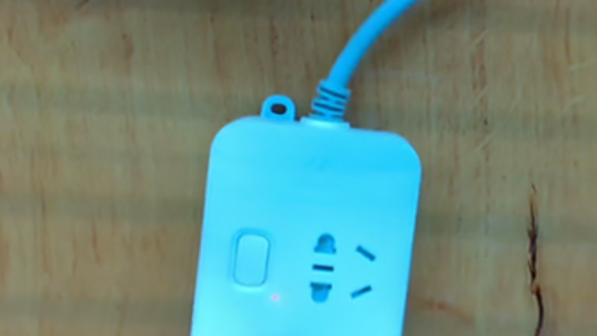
Along the camera's viewing axis, the spot at pixel (385, 182) is 27.1 centimeters out.
Going straight from the spot at pixel (379, 168) to the spot at pixel (395, 4) covers 5.9 centimeters.
The range from the camera to the spot at pixel (191, 6) is 29.7 centimeters.
The distance separating the spot at pixel (589, 16) and the power strip @ (307, 245) is roughly 13.7 centimeters.
The camera depth at the power strip @ (307, 245) is 27.4 centimeters.
The distance from the camera to the spot at pixel (395, 4) is 27.4 centimeters.
The camera sees the spot at pixel (533, 19) at a depth of 28.9 centimeters.
